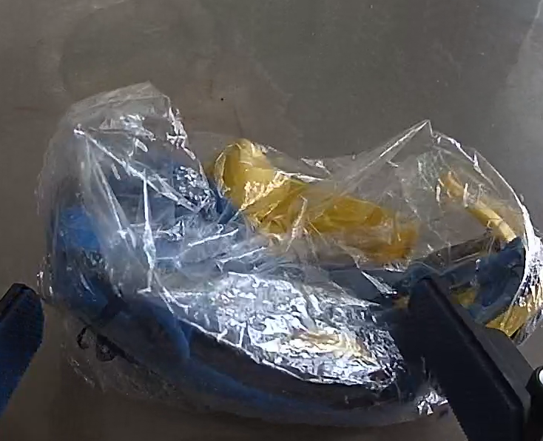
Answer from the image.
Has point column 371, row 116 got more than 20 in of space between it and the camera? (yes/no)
no

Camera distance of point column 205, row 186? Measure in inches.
Point column 205, row 186 has a depth from the camera of 3.9 in.

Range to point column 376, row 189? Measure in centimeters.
In camera coordinates, point column 376, row 189 has a depth of 11.8 cm.

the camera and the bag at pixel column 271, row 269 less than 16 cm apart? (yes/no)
yes

